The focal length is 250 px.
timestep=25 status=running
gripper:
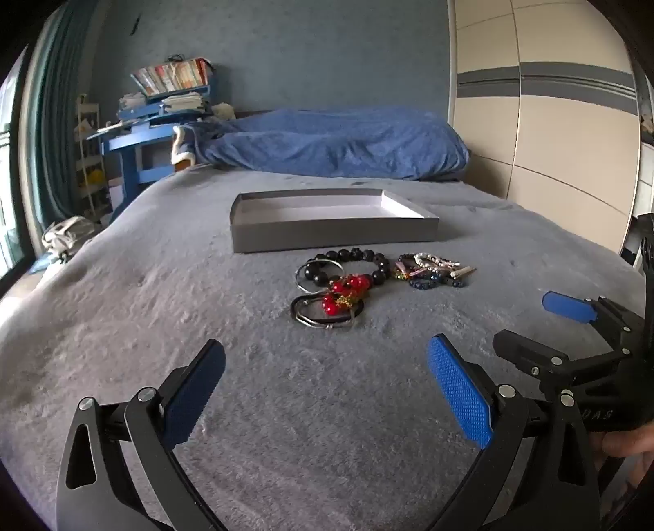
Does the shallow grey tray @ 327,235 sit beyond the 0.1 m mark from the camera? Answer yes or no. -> Yes.
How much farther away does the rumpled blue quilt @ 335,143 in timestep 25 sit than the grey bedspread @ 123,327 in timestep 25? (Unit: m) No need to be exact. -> 0.85
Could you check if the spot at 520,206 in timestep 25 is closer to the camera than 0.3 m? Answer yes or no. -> No.
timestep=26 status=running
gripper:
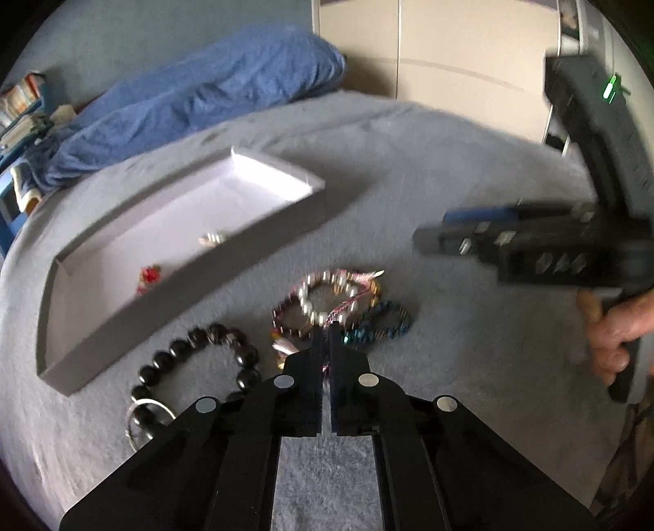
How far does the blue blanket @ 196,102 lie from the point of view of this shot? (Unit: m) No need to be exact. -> 0.63
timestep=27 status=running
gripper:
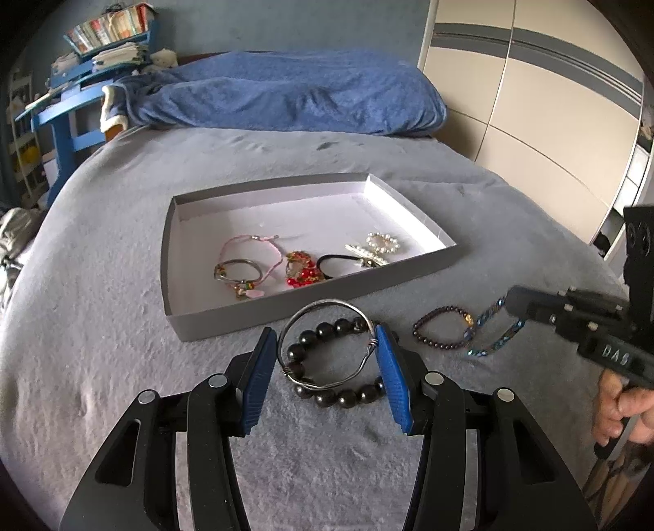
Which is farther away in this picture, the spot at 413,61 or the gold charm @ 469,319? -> spot at 413,61
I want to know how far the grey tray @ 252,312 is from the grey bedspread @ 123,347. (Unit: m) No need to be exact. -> 0.12
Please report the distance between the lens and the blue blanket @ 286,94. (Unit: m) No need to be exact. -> 0.73
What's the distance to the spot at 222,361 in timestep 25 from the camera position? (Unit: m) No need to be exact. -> 0.10
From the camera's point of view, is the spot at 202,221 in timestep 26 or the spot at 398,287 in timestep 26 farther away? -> spot at 202,221 in timestep 26
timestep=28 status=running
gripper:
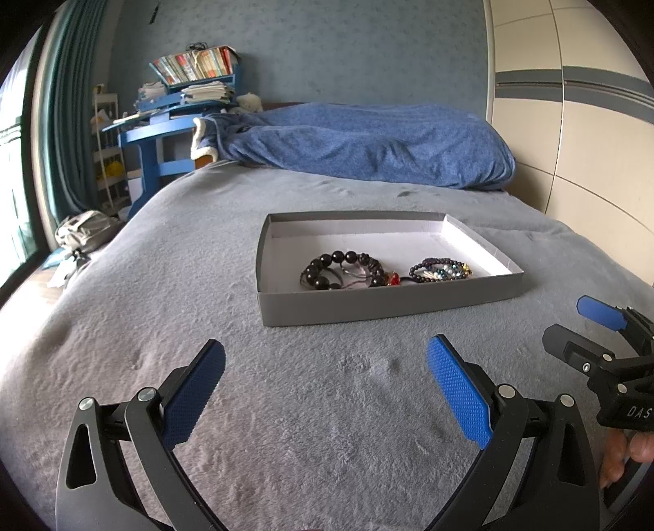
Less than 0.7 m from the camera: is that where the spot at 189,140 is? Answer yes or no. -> No.
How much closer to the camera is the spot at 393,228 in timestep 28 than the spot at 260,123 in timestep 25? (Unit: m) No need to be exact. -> 0.77
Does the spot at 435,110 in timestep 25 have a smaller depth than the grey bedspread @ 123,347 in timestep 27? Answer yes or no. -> No.
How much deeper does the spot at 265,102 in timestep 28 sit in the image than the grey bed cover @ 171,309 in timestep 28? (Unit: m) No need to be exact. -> 1.20
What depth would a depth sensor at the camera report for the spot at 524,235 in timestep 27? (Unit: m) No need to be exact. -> 0.40
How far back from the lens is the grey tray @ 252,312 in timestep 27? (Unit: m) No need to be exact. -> 0.18
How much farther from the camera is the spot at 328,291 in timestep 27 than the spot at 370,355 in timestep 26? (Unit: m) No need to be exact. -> 0.06
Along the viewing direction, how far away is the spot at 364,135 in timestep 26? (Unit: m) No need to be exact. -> 0.41
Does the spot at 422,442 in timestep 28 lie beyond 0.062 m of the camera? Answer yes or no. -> Yes.
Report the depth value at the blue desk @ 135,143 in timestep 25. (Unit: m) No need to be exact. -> 1.06
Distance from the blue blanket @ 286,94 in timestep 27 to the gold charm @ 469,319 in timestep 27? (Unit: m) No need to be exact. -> 0.89
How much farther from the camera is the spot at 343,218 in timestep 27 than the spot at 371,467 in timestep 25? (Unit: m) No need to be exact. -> 0.23
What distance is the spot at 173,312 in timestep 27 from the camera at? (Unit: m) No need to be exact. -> 0.16
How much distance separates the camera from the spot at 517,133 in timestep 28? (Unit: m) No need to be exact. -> 1.21
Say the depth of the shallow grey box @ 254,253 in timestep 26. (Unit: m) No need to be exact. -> 0.18
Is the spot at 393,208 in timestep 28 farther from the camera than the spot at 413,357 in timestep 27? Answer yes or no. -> Yes.
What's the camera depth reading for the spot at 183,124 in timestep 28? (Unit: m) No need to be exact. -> 1.04
